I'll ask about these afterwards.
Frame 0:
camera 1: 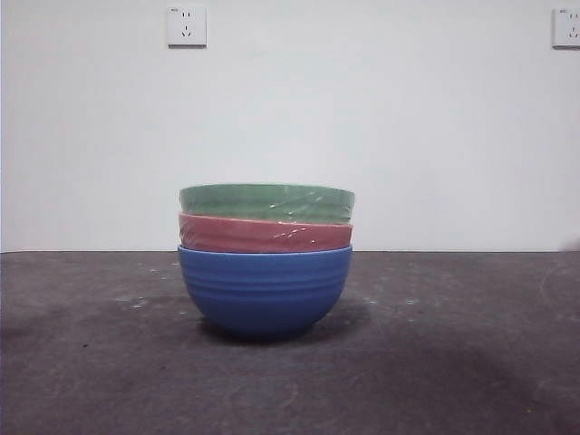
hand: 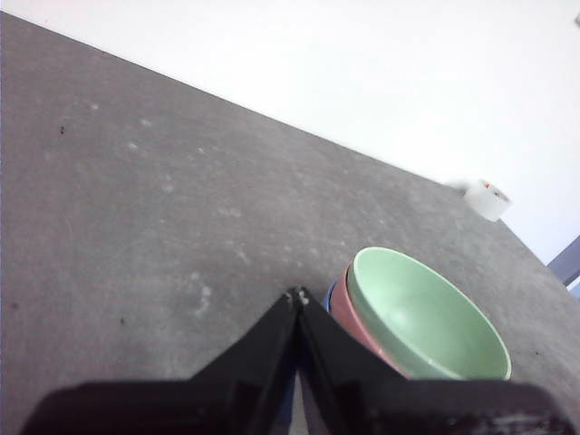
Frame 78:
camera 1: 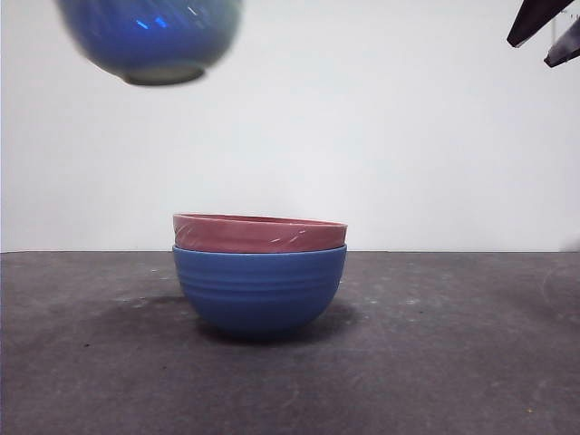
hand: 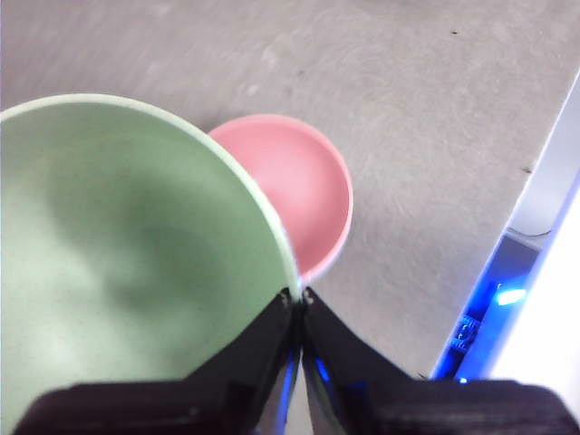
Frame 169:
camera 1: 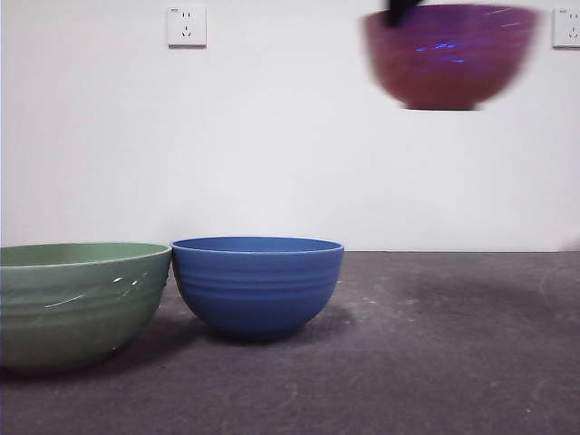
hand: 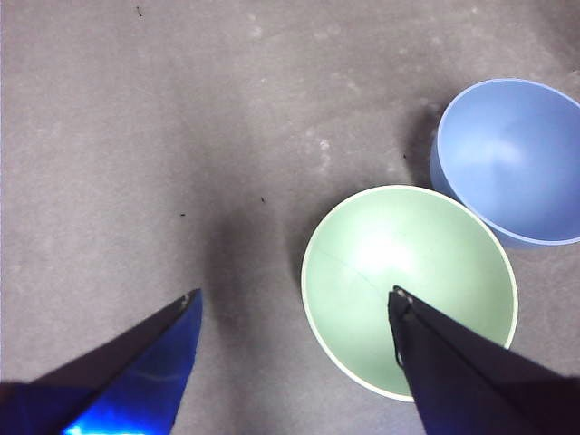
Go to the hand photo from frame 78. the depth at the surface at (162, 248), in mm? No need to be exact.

About 176 millimetres.

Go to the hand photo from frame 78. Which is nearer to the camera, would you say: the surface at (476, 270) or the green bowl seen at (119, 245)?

The green bowl seen at (119, 245).

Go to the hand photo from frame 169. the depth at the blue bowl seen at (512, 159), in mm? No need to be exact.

About 403 millimetres.

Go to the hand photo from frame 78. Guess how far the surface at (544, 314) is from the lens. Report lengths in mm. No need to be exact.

About 378 millimetres.

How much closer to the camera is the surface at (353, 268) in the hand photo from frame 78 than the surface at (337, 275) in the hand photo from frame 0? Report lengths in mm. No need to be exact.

124 millimetres.

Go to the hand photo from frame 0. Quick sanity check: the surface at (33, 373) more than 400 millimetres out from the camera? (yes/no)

No.

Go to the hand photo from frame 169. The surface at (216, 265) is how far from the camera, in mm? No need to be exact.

About 365 millimetres.

